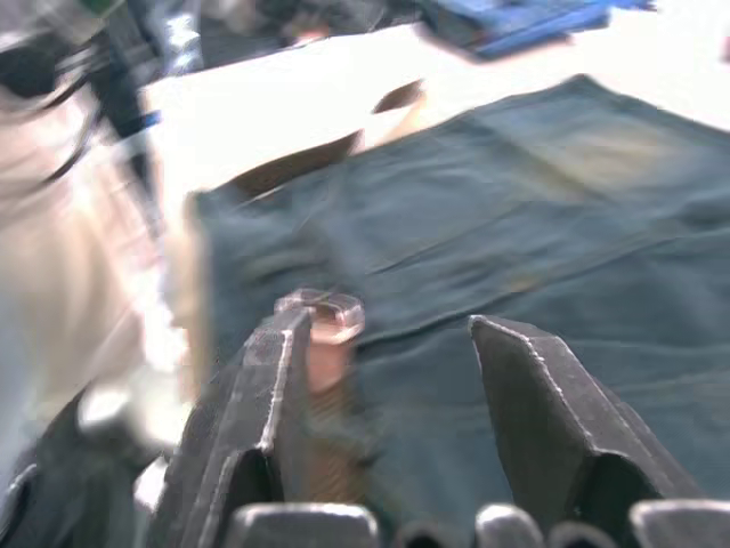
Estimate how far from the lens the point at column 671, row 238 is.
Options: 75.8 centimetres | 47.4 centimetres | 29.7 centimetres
29.7 centimetres
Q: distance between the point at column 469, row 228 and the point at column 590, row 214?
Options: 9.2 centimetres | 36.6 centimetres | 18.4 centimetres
9.2 centimetres
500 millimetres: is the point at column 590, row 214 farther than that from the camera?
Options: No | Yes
No
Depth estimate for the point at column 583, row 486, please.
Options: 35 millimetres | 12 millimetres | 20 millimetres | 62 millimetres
62 millimetres
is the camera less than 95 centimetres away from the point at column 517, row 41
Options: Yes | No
Yes
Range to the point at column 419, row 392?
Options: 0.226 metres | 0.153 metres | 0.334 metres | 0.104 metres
0.226 metres
